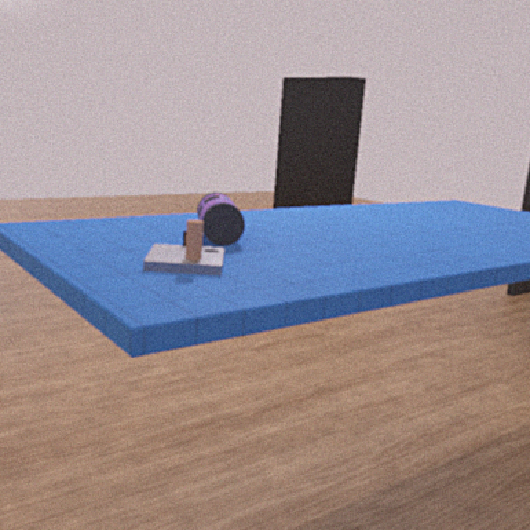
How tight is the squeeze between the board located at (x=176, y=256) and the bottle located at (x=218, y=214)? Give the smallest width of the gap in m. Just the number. 0.066
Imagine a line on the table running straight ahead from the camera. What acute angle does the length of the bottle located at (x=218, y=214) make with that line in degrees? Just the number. 11
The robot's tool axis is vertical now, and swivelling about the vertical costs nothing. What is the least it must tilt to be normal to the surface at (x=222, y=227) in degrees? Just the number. 90
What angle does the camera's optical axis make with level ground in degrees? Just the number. 14
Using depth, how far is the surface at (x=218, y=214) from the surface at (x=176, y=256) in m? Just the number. 0.146
